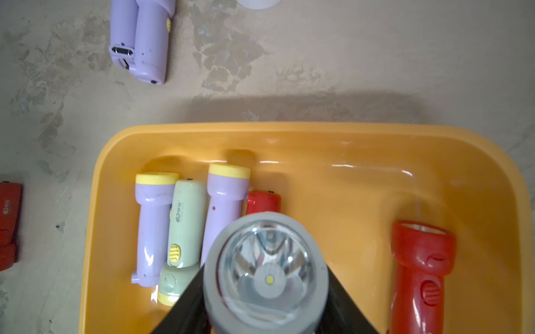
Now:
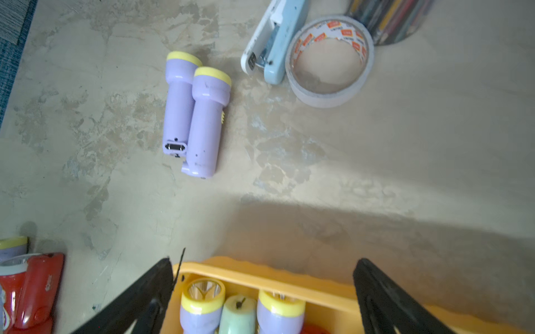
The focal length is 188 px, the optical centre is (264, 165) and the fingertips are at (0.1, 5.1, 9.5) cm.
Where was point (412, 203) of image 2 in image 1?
[334, 80]
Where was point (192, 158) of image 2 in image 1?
[139, 57]
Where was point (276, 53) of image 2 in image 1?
out of view
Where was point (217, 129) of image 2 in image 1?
[163, 33]
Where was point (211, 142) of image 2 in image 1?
[158, 43]
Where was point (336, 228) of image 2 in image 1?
[274, 112]
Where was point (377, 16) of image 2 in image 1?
out of view
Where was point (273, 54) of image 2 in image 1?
out of view
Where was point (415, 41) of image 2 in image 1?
out of view
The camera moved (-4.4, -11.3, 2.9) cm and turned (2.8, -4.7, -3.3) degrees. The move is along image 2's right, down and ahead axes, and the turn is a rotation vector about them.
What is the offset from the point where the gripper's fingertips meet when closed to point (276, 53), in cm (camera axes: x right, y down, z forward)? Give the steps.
In image 1: out of view, so can't triangulate
Estimated depth ≈ 21.4 cm
Right of the camera ≈ 1.4 cm
Down from the camera ≈ -11.9 cm
From the fingertips = (right, down, depth) - fingertips = (1.4, -11.9, 21.4) - (0.1, 5.1, 9.5) = (1.3, -17.0, 11.9) cm
Between the fingers? no
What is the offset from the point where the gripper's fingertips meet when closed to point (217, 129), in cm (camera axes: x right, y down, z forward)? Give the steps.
In image 1: (163, 33)
Lens distortion: small, but non-square pixels can throw off triangulation
Estimated depth ≈ 23.3 cm
Right of the camera ≈ -5.7 cm
Down from the camera ≈ -4.2 cm
From the fingertips = (right, down, depth) - fingertips = (-5.7, -4.2, 23.3) - (0.1, 5.1, 9.5) = (-5.8, -9.3, 13.8) cm
Between the fingers? no
